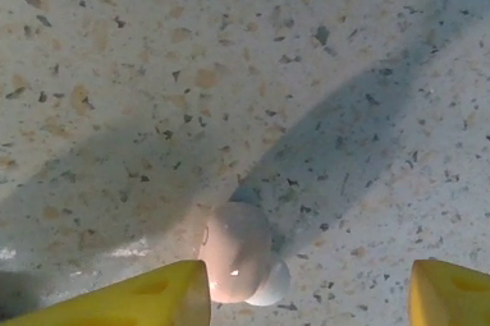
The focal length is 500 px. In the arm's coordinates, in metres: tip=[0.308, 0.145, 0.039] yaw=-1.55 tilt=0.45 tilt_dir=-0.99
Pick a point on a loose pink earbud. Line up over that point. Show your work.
Loose pink earbud: at (237, 249)
Going straight down, the gripper lands at: (278, 244)
Gap right in the picture ≈ -0.010 m
Gap up in the picture ≈ 0.001 m
Picture right, in the arm's axes = (cos(yaw), sin(yaw)) = (cos(-1.55), sin(-1.55)) = (0.021, -1.000)
Picture up, in the arm's axes = (-sin(yaw), cos(yaw)) = (1.000, 0.021)
Move = gap right × picture right + gap up × picture up = -0.010 × (0.021, -1.000) + 0.001 × (1.000, 0.021) = (0.001, 0.010) m
New position = tip + move = (0.308, 0.145) + (0.001, 0.010) = (0.309, 0.155) m
Length of the move = √(0.001² + 0.010²) = 0.010 m
Lined up to begin with (within 0.02 m)? 0.010 < 0.02, so yes
